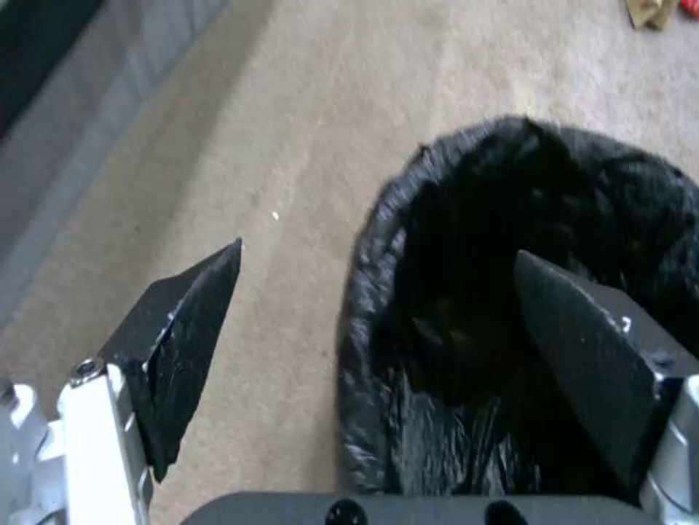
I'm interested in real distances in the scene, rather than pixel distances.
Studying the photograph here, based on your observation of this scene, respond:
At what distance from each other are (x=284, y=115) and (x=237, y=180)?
11.7 cm

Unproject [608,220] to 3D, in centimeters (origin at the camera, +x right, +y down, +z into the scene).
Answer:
(18.4, -2.2, 25.2)

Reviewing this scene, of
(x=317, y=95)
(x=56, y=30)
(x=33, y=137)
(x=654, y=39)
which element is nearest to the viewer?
(x=56, y=30)

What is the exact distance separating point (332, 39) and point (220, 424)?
1.678 ft

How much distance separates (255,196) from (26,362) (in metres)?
0.30

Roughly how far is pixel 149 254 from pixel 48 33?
0.21m

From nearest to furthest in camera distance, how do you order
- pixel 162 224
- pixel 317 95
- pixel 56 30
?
pixel 56 30
pixel 162 224
pixel 317 95

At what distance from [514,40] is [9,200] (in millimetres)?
801

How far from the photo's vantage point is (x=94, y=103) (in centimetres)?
42.9

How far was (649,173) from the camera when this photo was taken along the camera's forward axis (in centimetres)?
23.0

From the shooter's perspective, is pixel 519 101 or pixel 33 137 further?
pixel 519 101

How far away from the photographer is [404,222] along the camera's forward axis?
0.21 m

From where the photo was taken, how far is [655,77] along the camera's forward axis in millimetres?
701

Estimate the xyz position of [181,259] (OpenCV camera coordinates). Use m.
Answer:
(-0.222, -0.001, 0.463)

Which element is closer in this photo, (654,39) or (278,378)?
(278,378)

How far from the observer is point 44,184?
39.7 centimetres

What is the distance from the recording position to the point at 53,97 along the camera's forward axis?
368 mm

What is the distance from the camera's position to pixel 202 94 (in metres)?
0.56

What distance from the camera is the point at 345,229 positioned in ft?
1.67

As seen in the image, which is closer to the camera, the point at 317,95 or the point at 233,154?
the point at 233,154

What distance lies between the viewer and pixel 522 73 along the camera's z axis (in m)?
0.66

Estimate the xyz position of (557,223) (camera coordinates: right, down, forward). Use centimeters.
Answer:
(15.8, -2.2, 27.0)

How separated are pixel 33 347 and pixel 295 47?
499 millimetres
